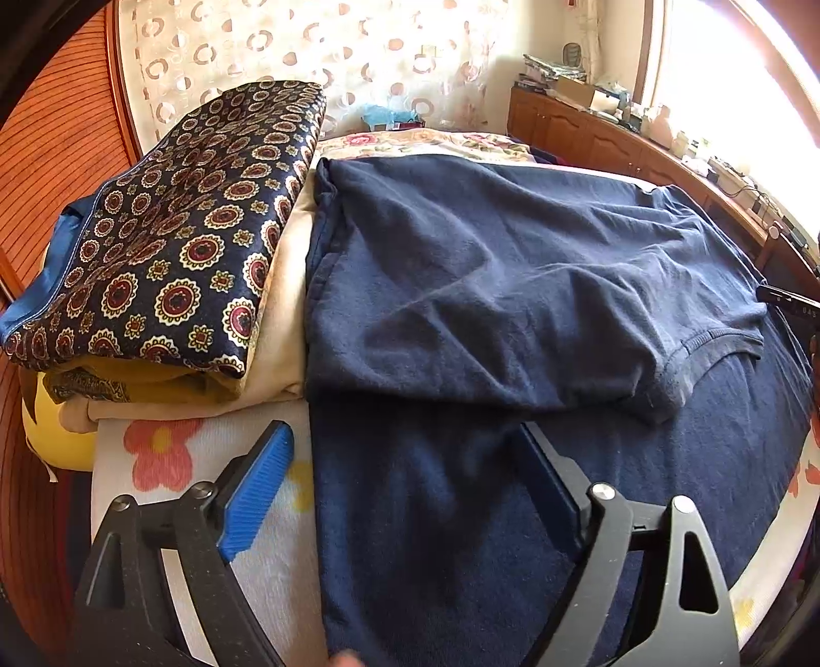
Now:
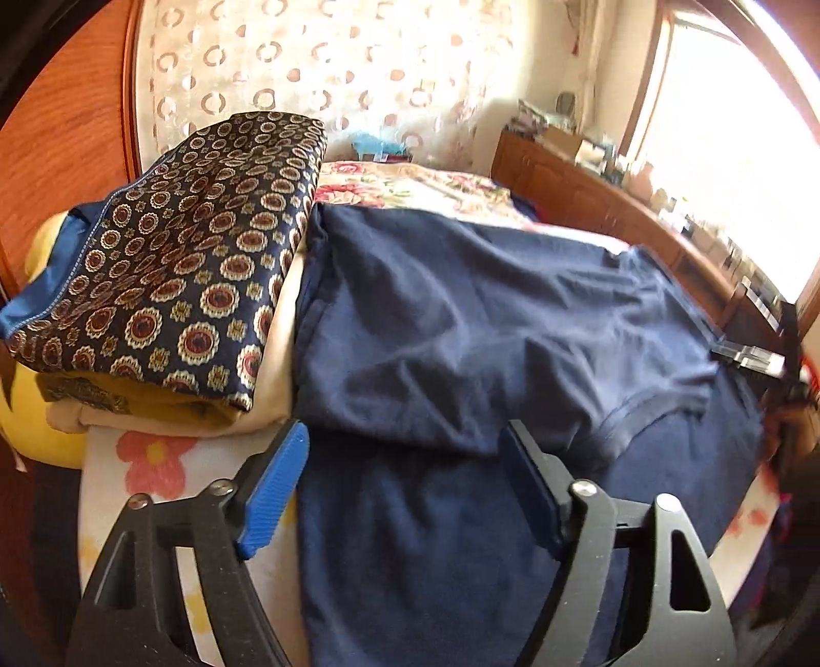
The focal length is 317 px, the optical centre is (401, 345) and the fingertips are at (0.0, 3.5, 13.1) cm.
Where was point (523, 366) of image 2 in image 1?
[572, 300]
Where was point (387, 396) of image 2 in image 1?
[413, 346]
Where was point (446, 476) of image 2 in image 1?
[489, 438]
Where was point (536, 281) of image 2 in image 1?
[570, 216]
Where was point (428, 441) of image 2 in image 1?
[466, 395]
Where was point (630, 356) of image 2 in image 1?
[681, 294]
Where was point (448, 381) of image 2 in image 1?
[485, 321]
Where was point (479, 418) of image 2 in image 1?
[528, 364]
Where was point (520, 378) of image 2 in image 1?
[570, 314]
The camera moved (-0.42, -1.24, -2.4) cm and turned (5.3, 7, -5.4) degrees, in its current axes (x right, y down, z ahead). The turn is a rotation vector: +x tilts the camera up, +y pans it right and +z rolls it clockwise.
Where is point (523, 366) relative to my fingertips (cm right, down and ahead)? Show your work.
Same point in image 1: (572, 300)
Lens distortion: too large to triangulate
Depth by eye ≈ 16.1 cm
Right of the camera ≈ 6.5 cm
Down from the camera ≈ 1.1 cm
From the fingertips = (right, down, depth) − fingertips = (6.5, 1.1, 16.1) − (0.0, 3.5, 13.1) = (6.5, -2.4, 3.0) cm
Is that point where the fingertips would close? no
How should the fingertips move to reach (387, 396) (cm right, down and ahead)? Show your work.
Same point in image 1: (413, 346)
Lens distortion: small
Corrected for the turn = (413, 346) rotated by (-5.3, -7, 5.4) degrees = (373, 375)
Disparity in y = 375 − 396 = -21 px
Pixels from centre = 375 − 345 = 30 px
Depth = (focal length × move down − pixels from centre × move ahead) ÷ disparity = (317 × (-1.24) − 30 × (-2.4)) ÷ (-21) = (-393.08 − (-72)) ÷ (-21) = -321.08 ÷ (-21) = 15.3 cm
Right of the camera = (x − centre x) × depth ÷ focal length = (387 − 401) × 15.3 ÷ 317 = -0.7 cm
Down from the camera = (y − centre y) × depth ÷ focal length = (396 − 345) × 15.3 ÷ 317 = 2.5 cm
From the fingertips = (right, down, depth) − fingertips = (-0.7, 2.5, 15.3) − (0.0, 3.5, 13.1) = (-0.7, -1.0, 2.2) cm
Is that point where the fingertips would close? no
